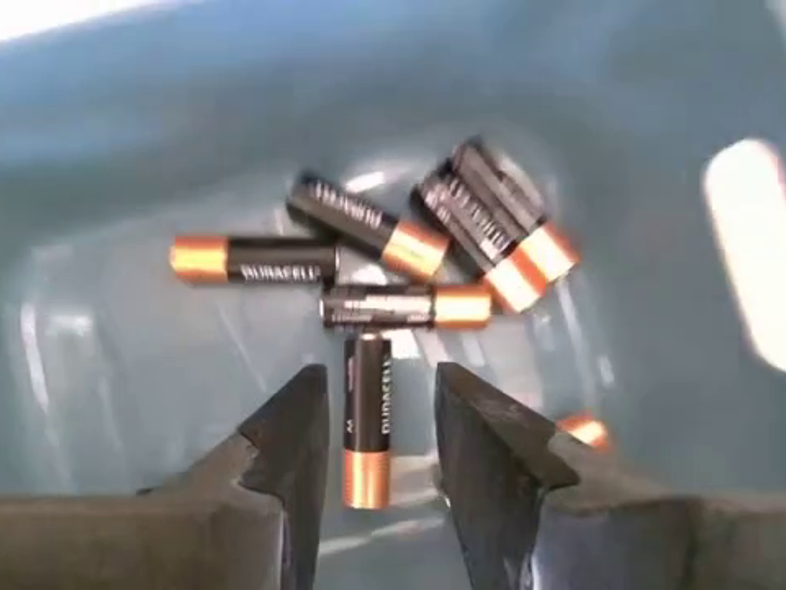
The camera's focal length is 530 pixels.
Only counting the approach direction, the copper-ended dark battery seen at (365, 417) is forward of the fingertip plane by 3.1 cm.
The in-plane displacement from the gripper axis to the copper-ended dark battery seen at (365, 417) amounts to 0.1 cm to the right and 2.7 cm down.
